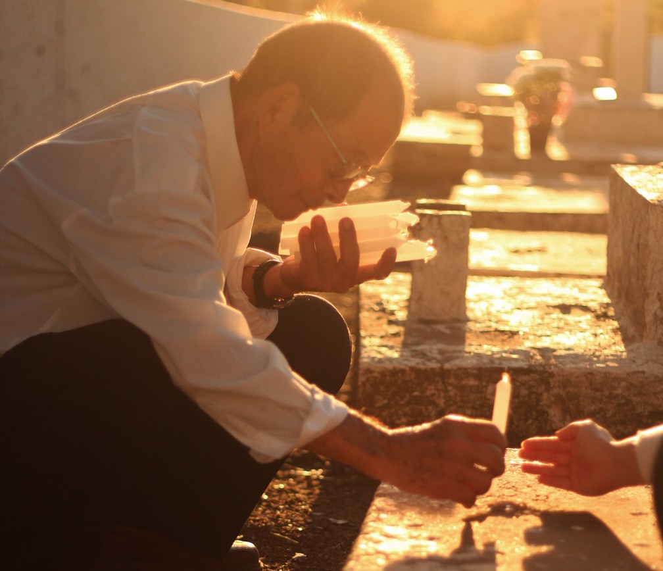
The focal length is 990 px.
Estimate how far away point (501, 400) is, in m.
1.809
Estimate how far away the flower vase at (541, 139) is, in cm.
1121.1
